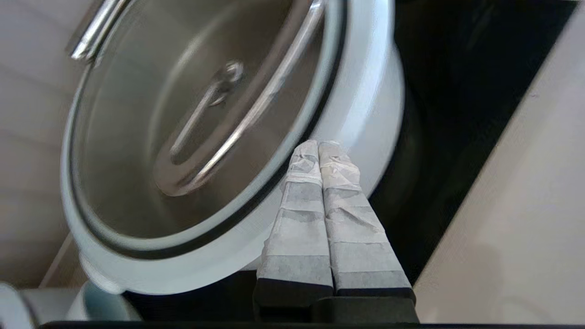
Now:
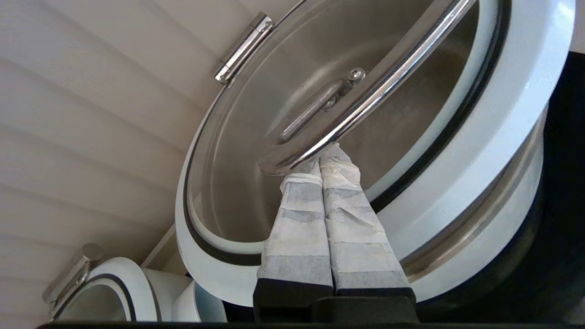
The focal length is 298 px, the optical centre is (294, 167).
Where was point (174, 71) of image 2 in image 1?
[16, 53]
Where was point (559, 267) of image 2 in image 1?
[425, 188]
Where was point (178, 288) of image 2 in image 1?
[74, 299]
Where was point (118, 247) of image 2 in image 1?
[0, 275]
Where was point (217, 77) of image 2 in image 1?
[75, 56]
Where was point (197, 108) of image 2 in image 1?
[64, 96]
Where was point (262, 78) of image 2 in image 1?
[130, 51]
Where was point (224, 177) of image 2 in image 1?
[100, 166]
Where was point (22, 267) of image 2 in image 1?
out of view
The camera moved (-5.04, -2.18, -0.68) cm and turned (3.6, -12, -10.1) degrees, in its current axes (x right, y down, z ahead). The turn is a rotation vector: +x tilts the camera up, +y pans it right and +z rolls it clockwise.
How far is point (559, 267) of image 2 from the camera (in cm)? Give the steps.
In image 1: (425, 188)
Lens distortion: small
Corrected for the turn = (425, 188) rotated by (-3.6, 12, 10.1) degrees = (501, 243)
Shift in x = 501 - 559 = -58 px
Pixels from centre = 501 - 294 = 207 px
Depth = (focal length * move right - pixels from centre * move ahead) / shift = (298 * (-5.04) - 207 * (-0.68)) / (-58) = (-1501.92 - (-140.76)) / (-58) = -1361.16 / (-58) = 23.5 cm
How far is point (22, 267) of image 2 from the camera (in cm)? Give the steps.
In image 1: out of view, so can't triangulate
Estimated depth ~ 45.4 cm
